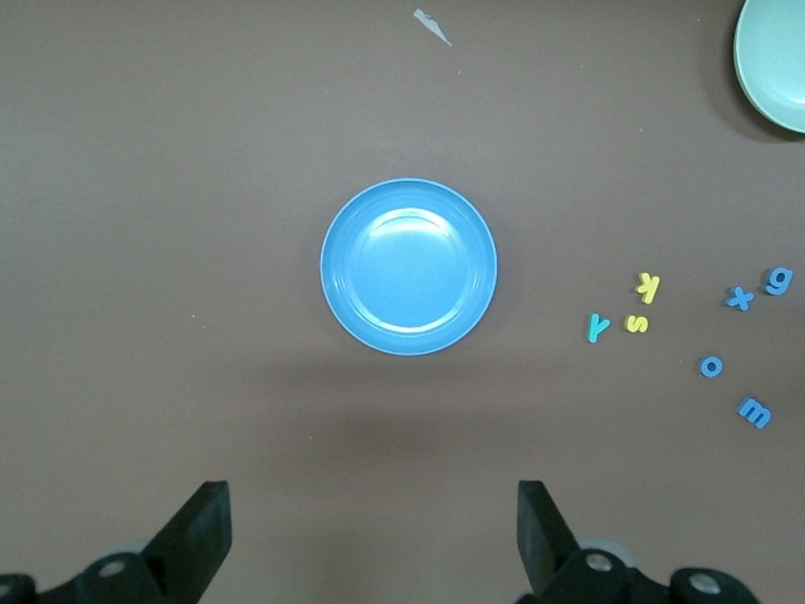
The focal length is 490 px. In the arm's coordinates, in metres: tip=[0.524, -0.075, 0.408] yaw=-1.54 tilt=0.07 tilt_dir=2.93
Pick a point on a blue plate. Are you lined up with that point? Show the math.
Blue plate: pixel (409, 258)
Where the gripper would land: (403, 308)
Offset right in the image ≈ 0.009 m
Offset up in the image ≈ 0.057 m
Image right, in the arm's axes = (cos(yaw), sin(yaw)) = (cos(-1.54), sin(-1.54)) = (0.031, -1.000)
Image up, in the arm's axes = (-sin(yaw), cos(yaw)) = (1.000, 0.031)
Move = offset right · image right + offset up · image up = 0.009 · (0.031, -1.000) + 0.057 · (1.000, 0.031) = (0.057, -0.007) m
Target = tip + move = (0.524, -0.075) + (0.057, -0.007) = (0.581, -0.082) m
Distance to move = √(0.057² + (-0.007)²) = 0.057 m
Lined up (within 0.02 m)? 0.057 ≥ 0.02, so no
